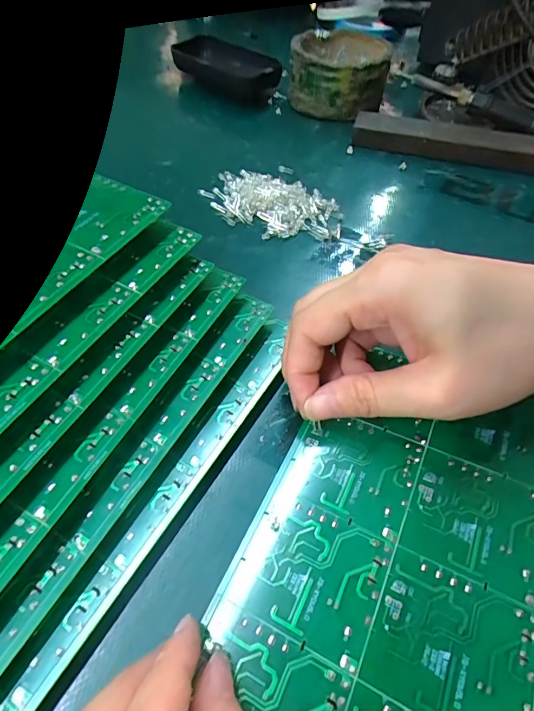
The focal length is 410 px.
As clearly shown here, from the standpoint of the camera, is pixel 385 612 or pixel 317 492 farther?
pixel 317 492

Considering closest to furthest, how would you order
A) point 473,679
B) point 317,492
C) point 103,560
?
point 473,679, point 103,560, point 317,492

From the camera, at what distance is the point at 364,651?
5.47 inches

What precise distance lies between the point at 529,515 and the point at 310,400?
0.10m

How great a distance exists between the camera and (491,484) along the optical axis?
17.1cm

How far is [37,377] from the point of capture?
0.15 meters

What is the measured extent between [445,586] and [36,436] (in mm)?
157

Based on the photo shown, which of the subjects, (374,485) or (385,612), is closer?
(385,612)

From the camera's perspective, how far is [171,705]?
0.346ft

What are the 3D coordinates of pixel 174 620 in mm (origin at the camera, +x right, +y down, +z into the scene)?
(-34, 96, 150)

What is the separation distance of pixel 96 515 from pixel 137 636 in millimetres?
44

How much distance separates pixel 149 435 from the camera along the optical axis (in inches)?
6.76

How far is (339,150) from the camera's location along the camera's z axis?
32.9 cm

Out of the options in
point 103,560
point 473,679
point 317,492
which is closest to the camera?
point 473,679

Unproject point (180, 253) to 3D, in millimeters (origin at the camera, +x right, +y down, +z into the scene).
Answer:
(-40, -47, 192)

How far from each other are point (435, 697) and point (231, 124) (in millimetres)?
385

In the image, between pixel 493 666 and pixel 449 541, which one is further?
pixel 449 541

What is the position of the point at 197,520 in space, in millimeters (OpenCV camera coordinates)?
(-29, 69, 172)

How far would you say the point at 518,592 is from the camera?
0.481 ft

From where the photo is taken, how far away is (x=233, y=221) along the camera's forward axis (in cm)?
28.1

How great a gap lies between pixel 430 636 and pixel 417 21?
46.4 centimetres

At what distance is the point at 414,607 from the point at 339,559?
0.096 feet

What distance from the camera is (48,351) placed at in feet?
0.51
